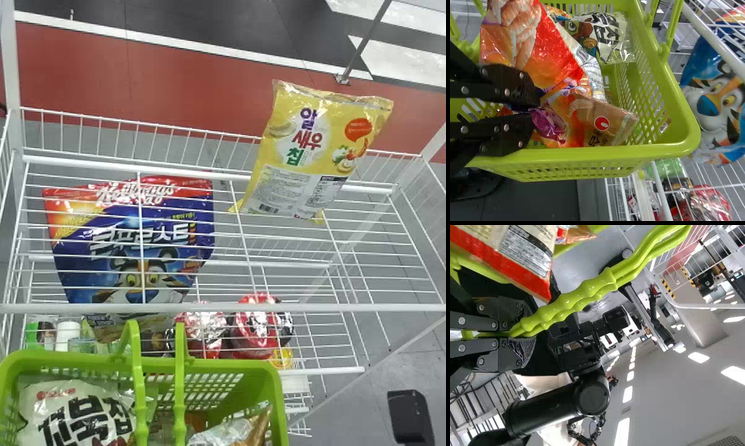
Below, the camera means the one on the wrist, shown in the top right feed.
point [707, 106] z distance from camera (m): 0.38
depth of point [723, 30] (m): 0.36
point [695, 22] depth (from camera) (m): 0.26
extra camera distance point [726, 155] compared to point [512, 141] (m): 0.25
